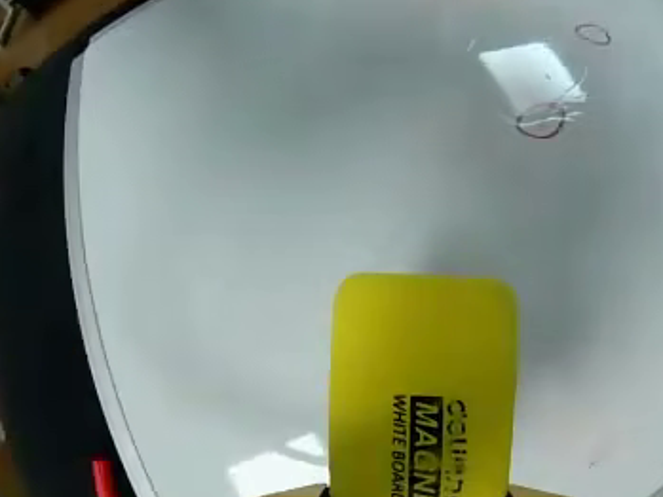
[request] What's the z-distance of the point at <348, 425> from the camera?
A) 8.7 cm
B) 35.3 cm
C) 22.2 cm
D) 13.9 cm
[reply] A) 8.7 cm
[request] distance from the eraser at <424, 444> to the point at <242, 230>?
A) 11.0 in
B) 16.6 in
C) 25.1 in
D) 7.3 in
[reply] D) 7.3 in
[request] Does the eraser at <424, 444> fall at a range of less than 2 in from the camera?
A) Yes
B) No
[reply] B) No
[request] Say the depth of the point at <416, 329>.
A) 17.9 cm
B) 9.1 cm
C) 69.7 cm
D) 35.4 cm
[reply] B) 9.1 cm
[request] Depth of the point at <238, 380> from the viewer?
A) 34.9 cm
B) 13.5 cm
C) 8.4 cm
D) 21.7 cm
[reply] D) 21.7 cm
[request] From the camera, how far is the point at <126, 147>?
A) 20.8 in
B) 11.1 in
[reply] B) 11.1 in
